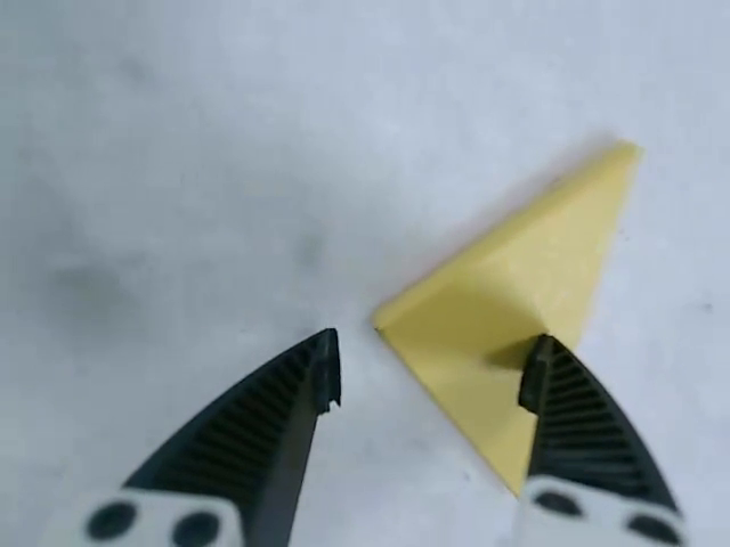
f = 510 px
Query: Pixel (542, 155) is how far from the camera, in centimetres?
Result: 10.2 cm
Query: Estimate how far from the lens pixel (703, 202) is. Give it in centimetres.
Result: 10.5 cm
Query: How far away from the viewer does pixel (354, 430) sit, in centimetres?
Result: 13.0 cm
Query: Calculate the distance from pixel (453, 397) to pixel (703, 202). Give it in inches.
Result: 2.7 in
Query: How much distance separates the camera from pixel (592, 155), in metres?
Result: 0.102 m
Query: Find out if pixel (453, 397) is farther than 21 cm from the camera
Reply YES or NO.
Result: NO
